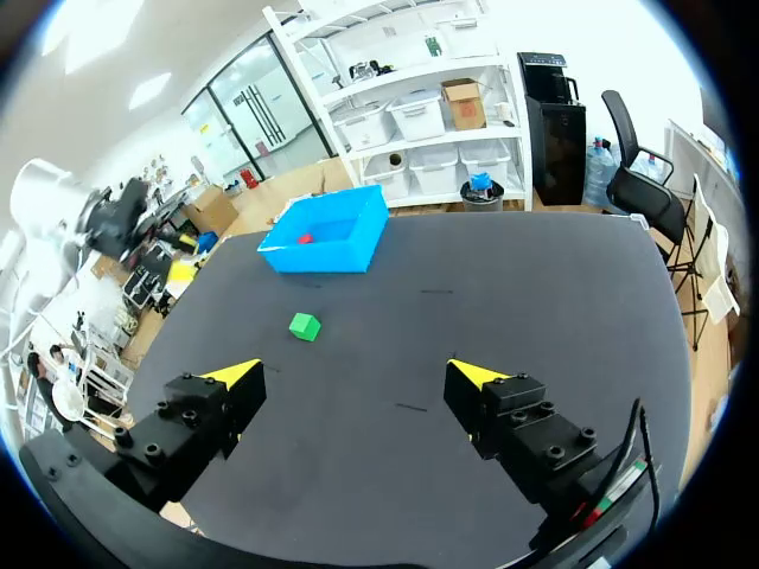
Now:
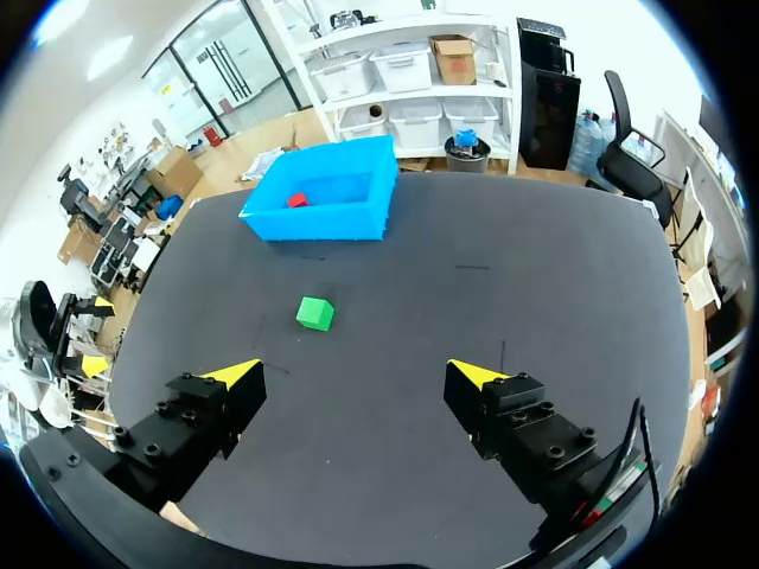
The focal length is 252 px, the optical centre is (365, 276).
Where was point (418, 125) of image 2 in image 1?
[435, 171]
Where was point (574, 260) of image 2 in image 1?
[540, 280]
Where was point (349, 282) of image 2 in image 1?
[335, 305]
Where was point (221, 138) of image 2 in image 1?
[257, 180]
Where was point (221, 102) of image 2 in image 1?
[257, 145]
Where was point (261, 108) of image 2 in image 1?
[295, 153]
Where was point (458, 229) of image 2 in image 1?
[430, 260]
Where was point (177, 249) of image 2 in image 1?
[203, 279]
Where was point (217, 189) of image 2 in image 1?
[249, 228]
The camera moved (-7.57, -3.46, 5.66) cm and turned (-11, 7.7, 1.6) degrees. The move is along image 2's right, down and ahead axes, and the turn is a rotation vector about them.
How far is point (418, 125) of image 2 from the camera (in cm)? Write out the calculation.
In image 1: (435, 171)
Lens distortion: too large to triangulate
Estimated depth: about 120.9 cm
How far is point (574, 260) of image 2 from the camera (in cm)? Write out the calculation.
In image 1: (540, 280)
Lens distortion: too large to triangulate
Estimated depth: about 23.7 cm
